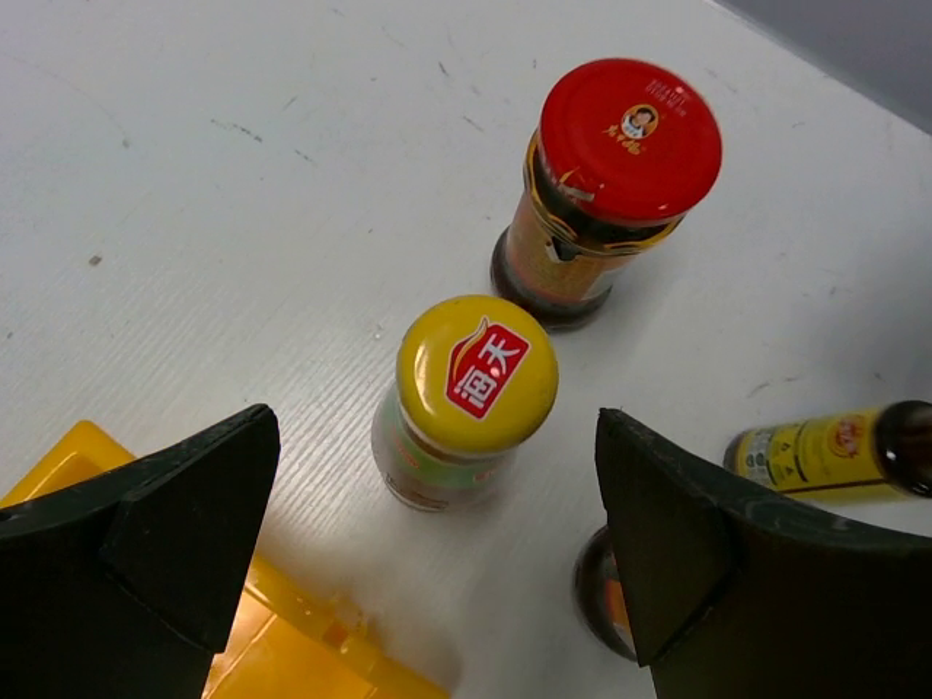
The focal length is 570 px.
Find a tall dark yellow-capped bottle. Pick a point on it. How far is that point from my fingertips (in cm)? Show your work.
Where the fingertips would meet: pixel (434, 419), depth ≈ 14.9 cm
Tall dark yellow-capped bottle: pixel (868, 452), depth ≈ 21.2 cm
Forward = object depth - fingertip depth = 21.2 - 14.9 = 6.3 cm
Right of the fingertips ≈ 16.1 cm
Down from the fingertips ≈ 2.0 cm
Straight-line distance = sqrt(forward^2 + right^2 + down^2) = sqrt(6.3^2 + 16.1^2 + 2.0^2) = 17.4 cm
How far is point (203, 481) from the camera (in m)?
0.11
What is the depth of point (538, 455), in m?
0.30
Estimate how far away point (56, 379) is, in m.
0.29
